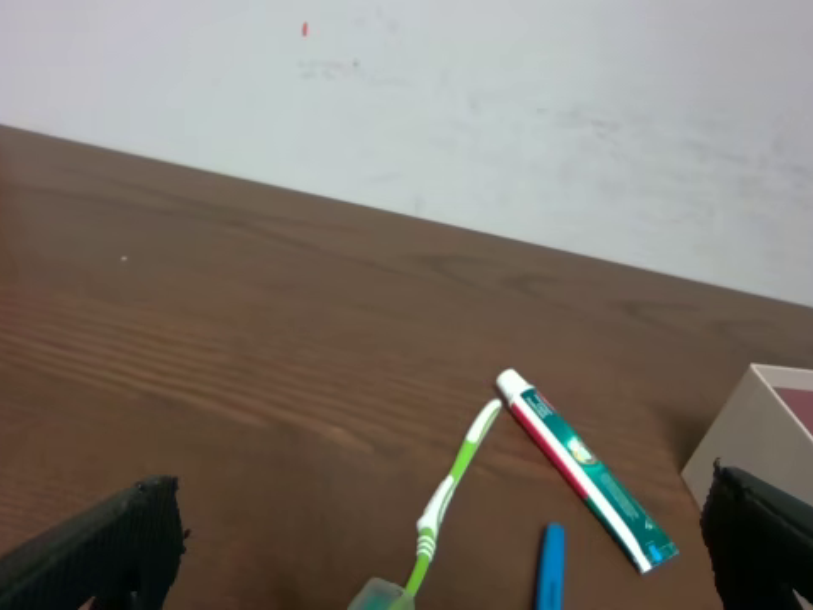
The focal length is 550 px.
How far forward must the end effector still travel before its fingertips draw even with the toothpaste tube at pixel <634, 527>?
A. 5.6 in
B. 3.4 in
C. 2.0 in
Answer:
A.
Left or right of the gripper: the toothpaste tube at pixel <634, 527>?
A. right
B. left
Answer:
A.
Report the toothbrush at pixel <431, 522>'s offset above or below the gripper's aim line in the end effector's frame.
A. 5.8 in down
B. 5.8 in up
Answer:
A.
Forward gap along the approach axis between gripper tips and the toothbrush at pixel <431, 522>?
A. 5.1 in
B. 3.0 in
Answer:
A.
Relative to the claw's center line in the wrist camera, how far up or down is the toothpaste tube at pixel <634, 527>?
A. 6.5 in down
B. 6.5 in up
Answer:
A.
